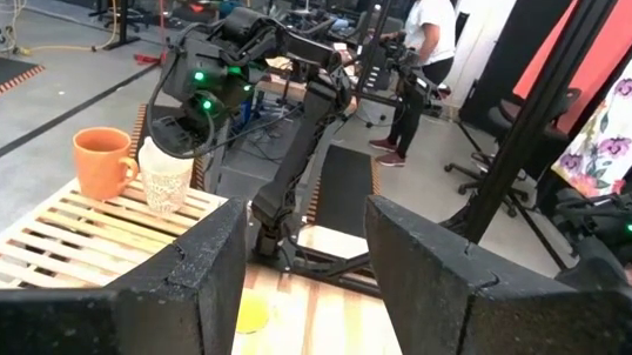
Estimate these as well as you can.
If an object sitting exactly at the photo's centre swapped places with the handle seen at <129, 161>, which way would that object move, right or left?
Options: left | right
left
Say someone nudges the handle seen at <129, 161> straight toward the middle of the picture. Would it slide right or left?
Options: right | left
right
